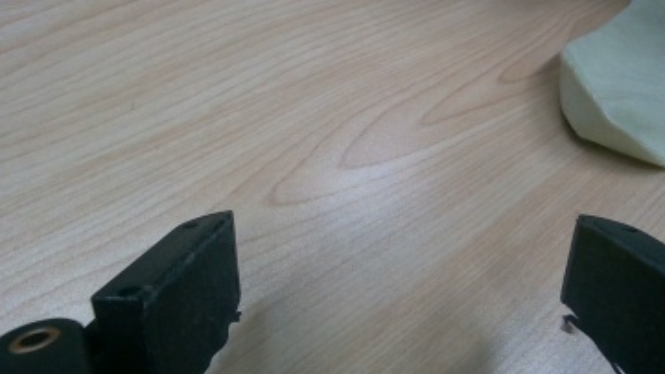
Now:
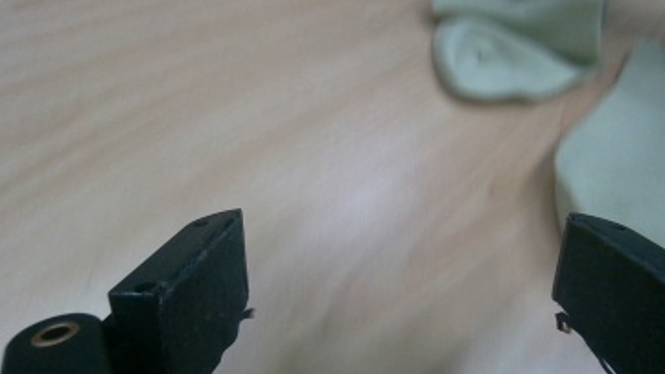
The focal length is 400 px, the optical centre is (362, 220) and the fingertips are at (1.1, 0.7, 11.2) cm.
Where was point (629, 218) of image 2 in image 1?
[627, 103]
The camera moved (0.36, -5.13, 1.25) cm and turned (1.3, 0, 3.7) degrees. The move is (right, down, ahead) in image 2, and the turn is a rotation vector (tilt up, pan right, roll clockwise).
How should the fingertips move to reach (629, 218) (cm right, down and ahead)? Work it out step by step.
Match in image 1: (627, 103)
Lens distortion: small
With the camera's turn undone = (627, 103) rotated by (-1.3, 0, -3.7) degrees = (617, 96)
Disparity in y = 96 - 218 = -122 px
Pixels from centre = 96 - 220 = -124 px
Depth = (focal length * move down - pixels from centre * move ahead) / disparity = (400 * (-5.13) - (-124) * 1.25) / (-122) = (-2052 - (-155)) / (-122) = -1897 / (-122) = 15.5 cm
Right of the camera = (x - centre x) * depth / focal length = (629 - 362) * 15.5 / 400 = 10.3 cm
Down from the camera = (y - centre y) * depth / focal length = (218 - 220) * 15.5 / 400 = -0.1 cm
From the fingertips = (right, down, depth) - fingertips = (10.3, -0.1, 15.5) - (1.1, 0.7, 11.2) = (9.2, -0.8, 4.3) cm
Between the fingers? no
